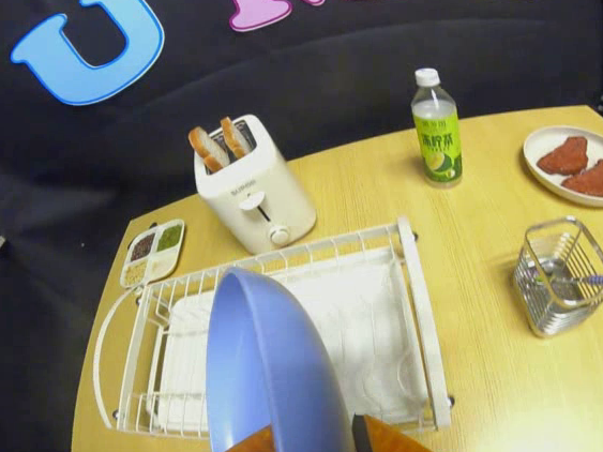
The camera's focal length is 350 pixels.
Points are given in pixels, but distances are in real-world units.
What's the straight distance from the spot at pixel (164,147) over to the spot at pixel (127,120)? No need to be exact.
114 millimeters.
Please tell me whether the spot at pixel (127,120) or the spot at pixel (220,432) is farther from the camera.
The spot at pixel (127,120).
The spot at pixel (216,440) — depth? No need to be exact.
195 millimeters.
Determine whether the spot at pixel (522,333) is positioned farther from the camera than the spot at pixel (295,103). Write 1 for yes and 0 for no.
0
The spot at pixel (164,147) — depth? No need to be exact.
730 millimeters.
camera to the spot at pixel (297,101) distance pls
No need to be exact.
685 millimeters.
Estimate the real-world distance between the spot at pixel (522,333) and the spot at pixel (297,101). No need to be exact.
619 millimeters.
